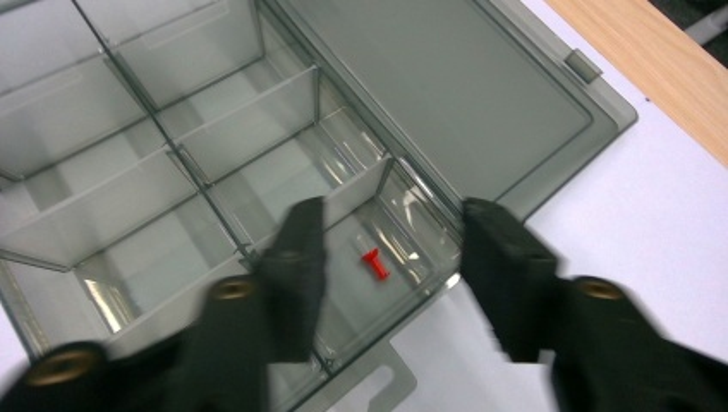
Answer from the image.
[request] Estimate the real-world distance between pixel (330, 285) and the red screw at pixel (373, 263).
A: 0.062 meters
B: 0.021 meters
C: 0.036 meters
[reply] B: 0.021 meters
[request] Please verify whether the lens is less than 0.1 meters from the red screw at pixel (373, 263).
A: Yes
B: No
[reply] B: No
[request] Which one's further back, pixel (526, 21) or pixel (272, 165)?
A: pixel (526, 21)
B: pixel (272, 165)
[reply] A: pixel (526, 21)
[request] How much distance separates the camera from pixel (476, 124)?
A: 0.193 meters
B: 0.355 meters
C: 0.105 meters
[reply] A: 0.193 meters
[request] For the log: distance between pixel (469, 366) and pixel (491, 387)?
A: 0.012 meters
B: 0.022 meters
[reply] A: 0.012 meters
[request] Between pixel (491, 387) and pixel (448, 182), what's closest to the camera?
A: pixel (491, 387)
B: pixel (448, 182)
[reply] A: pixel (491, 387)
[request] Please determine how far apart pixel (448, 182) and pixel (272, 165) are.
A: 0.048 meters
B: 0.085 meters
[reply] B: 0.085 meters
